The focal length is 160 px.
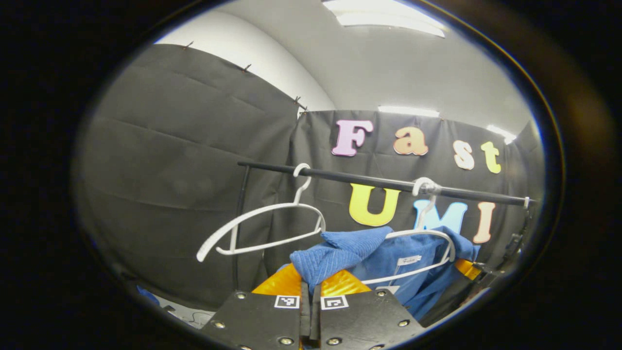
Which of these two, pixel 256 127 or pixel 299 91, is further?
pixel 299 91

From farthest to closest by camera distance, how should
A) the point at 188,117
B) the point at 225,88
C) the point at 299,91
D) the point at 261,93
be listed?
the point at 299,91
the point at 261,93
the point at 225,88
the point at 188,117

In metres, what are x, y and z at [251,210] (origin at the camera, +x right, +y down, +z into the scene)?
(-0.411, 0.256, 1.002)

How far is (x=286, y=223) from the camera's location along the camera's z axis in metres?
1.072

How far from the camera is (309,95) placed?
186.1 cm

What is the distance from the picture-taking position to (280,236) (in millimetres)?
1053

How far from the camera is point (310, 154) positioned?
120.8 centimetres

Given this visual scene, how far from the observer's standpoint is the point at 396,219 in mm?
787

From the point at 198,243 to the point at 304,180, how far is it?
871 mm

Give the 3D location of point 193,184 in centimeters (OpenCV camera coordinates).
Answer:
(-64.0, 4.2, 66.5)

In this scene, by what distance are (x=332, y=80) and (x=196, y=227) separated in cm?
270.4

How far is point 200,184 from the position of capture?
2.325 ft

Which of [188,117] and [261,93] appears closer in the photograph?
[188,117]

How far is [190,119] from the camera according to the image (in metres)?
0.631

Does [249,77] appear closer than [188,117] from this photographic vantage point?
No

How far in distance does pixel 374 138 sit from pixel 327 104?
164.5 centimetres

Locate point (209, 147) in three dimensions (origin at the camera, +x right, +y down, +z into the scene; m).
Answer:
(-0.596, -0.205, 0.756)

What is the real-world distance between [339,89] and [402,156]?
6.679 ft

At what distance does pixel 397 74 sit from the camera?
1.431 meters

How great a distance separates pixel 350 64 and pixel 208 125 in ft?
6.786

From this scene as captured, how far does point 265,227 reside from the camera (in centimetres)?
106.8

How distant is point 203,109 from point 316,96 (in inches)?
68.98

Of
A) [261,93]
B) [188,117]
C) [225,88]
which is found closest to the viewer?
[188,117]
